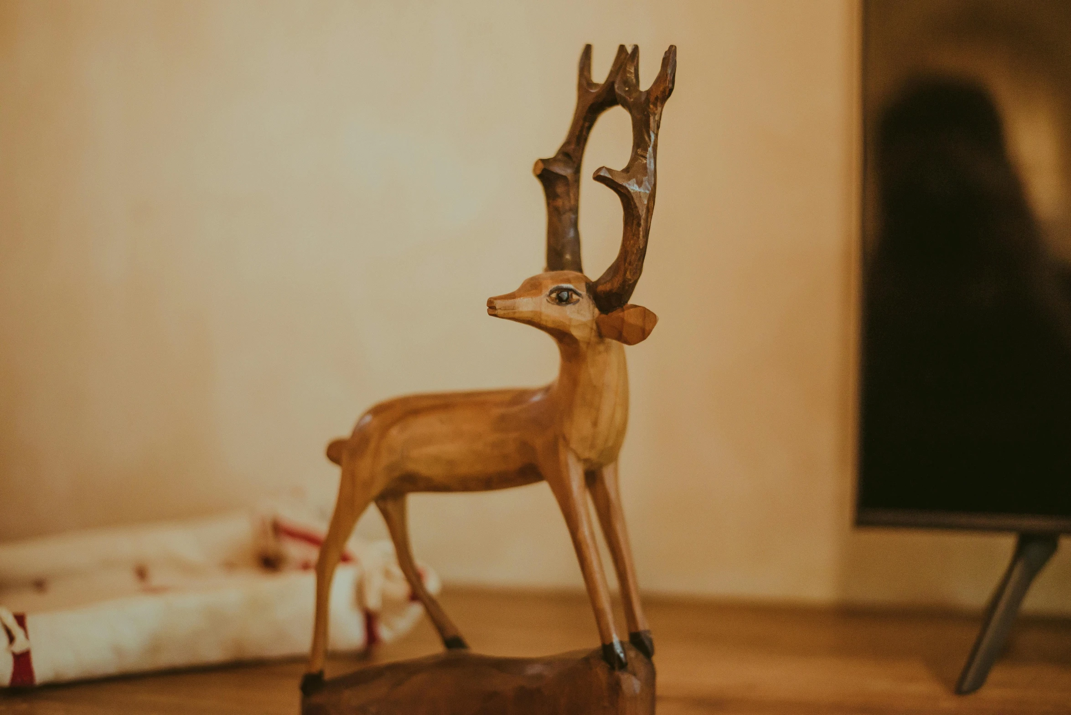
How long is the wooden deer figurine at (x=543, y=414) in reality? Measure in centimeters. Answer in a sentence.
The longest side of the wooden deer figurine at (x=543, y=414) is approximately 28.0 cm.
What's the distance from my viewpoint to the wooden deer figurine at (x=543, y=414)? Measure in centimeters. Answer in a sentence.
Measured from the camera, the wooden deer figurine at (x=543, y=414) is 46.2 cm away.
